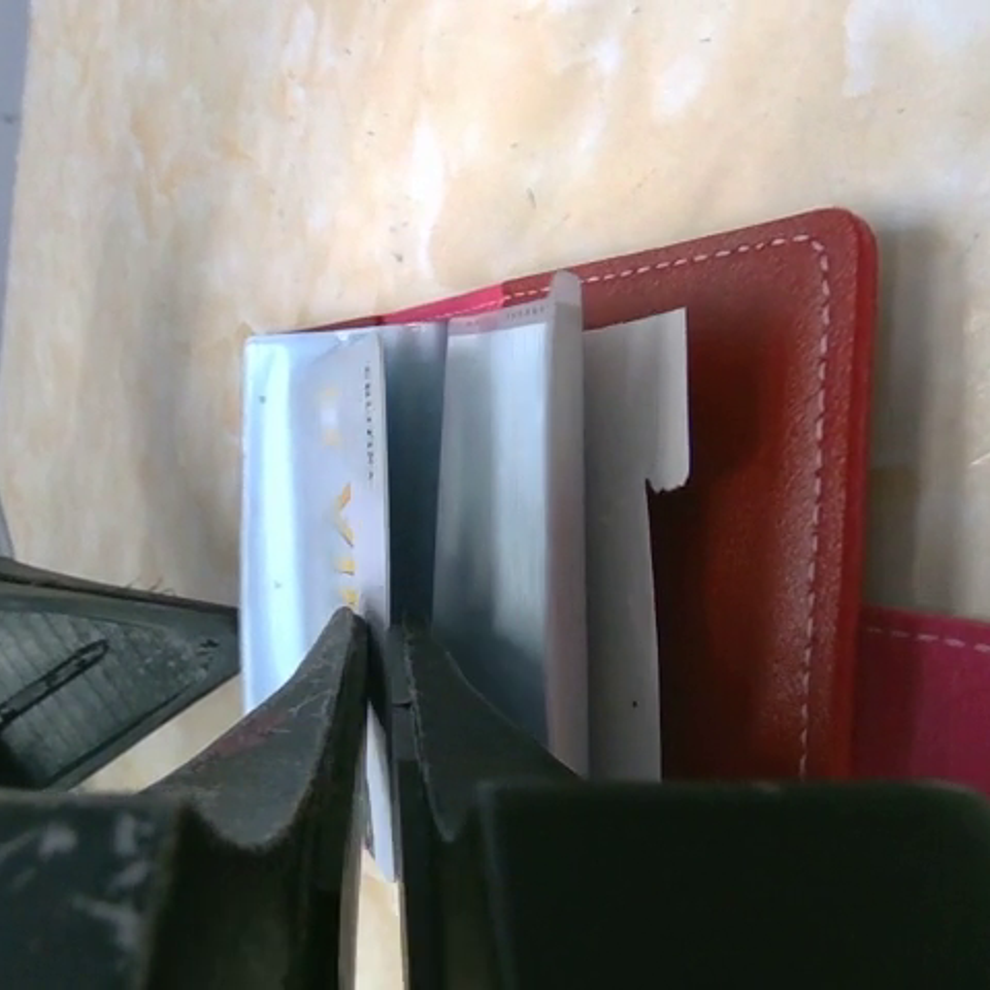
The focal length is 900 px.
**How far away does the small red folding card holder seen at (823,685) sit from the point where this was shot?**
0.099 metres

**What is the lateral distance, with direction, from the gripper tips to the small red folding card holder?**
right 0.050 metres

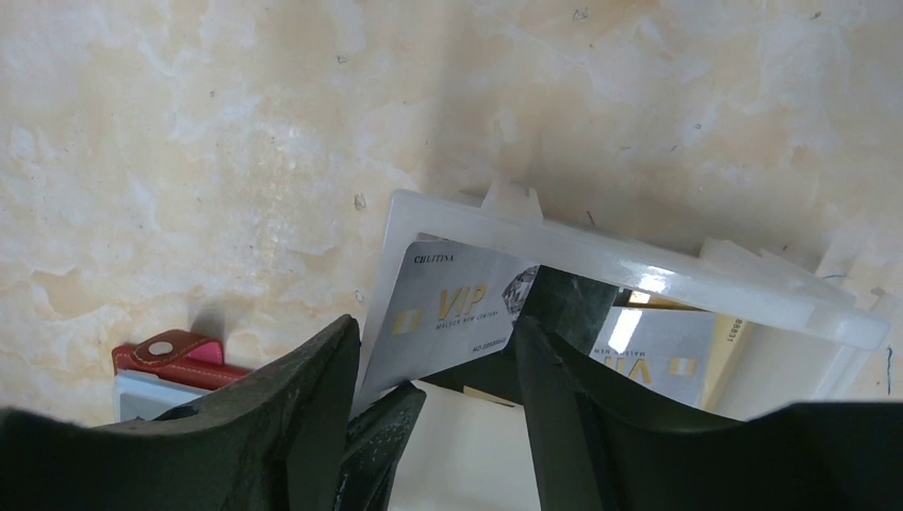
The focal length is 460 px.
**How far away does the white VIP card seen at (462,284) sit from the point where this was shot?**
0.157 metres

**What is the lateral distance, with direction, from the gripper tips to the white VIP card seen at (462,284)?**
right 0.008 metres

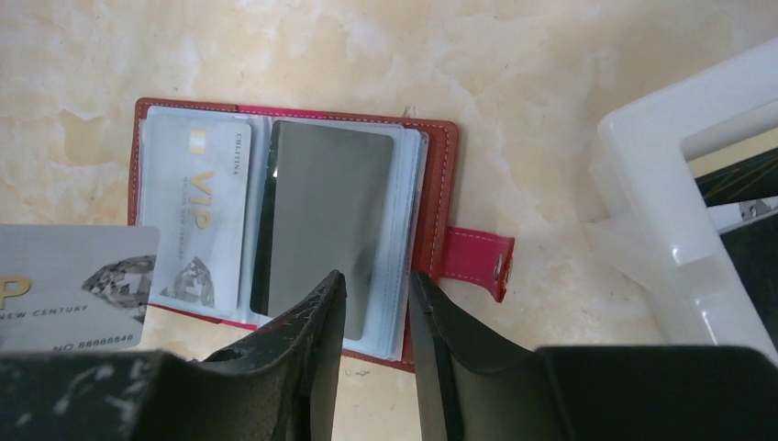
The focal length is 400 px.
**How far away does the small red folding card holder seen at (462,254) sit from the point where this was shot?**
0.162 metres

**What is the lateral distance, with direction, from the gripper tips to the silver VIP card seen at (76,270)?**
left 0.101 metres

